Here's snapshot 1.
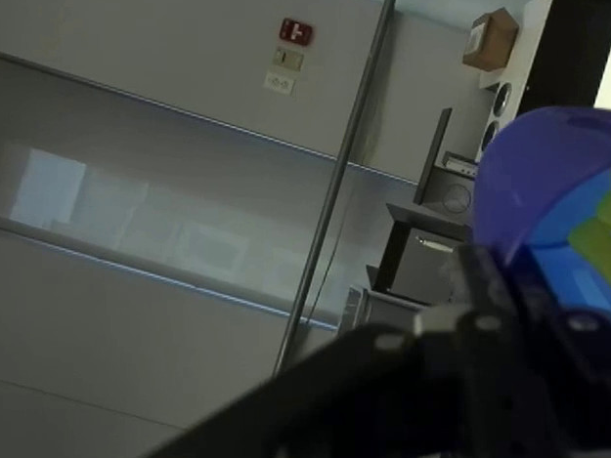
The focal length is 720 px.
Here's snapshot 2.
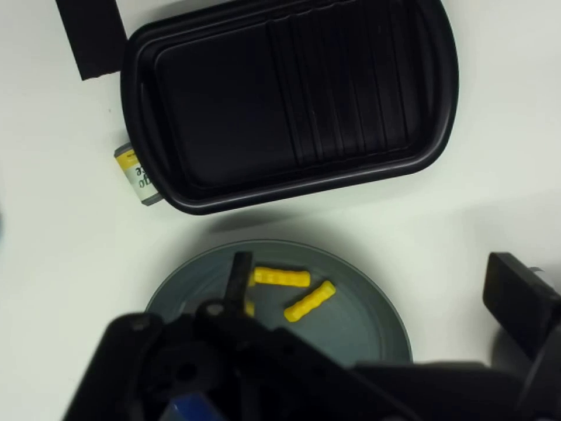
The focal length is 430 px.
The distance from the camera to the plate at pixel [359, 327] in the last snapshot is 40cm.
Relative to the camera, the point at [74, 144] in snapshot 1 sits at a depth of 287cm.
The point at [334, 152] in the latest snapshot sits 36cm from the camera.
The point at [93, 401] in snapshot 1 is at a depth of 289cm.
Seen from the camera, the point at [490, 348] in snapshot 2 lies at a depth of 40cm.
